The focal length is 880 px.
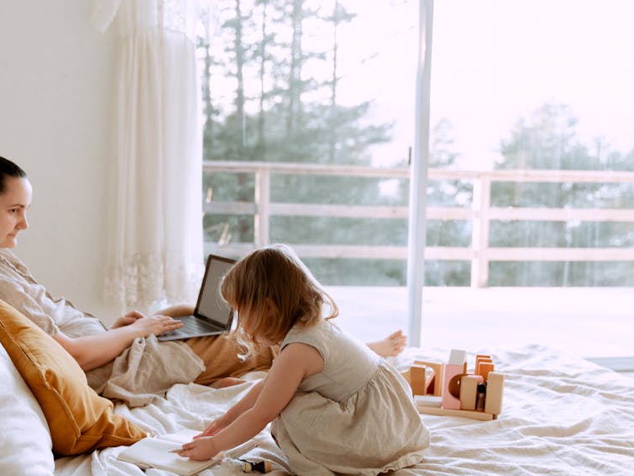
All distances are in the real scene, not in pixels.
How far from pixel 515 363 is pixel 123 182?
185 cm

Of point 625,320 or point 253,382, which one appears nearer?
point 253,382

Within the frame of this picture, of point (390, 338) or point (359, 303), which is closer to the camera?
point (390, 338)

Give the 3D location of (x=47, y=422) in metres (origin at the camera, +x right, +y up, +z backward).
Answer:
(-0.57, -0.39, -1.83)

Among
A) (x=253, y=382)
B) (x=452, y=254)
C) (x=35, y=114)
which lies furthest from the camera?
(x=452, y=254)

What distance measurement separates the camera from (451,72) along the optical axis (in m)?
4.30

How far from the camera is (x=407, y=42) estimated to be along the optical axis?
423cm

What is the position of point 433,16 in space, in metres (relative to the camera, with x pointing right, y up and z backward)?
(0.56, 1.06, -4.23)

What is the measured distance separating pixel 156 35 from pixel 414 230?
5.02 ft

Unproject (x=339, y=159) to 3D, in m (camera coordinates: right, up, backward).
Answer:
(0.11, 0.38, -4.25)

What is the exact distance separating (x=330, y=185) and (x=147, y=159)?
0.95m

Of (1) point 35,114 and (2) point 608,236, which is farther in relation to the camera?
(2) point 608,236

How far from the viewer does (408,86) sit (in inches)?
168

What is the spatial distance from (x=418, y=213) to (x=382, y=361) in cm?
228

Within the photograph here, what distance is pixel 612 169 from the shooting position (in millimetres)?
4594

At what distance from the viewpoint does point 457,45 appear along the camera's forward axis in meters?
4.29

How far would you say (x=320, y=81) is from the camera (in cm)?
416

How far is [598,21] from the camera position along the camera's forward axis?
4487 mm

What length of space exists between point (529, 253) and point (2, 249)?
2799 mm

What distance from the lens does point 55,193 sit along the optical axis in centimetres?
380

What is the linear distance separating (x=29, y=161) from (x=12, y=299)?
155 cm

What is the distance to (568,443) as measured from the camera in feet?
6.81

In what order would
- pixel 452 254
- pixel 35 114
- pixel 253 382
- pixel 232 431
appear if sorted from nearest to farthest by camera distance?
pixel 232 431 < pixel 253 382 < pixel 35 114 < pixel 452 254
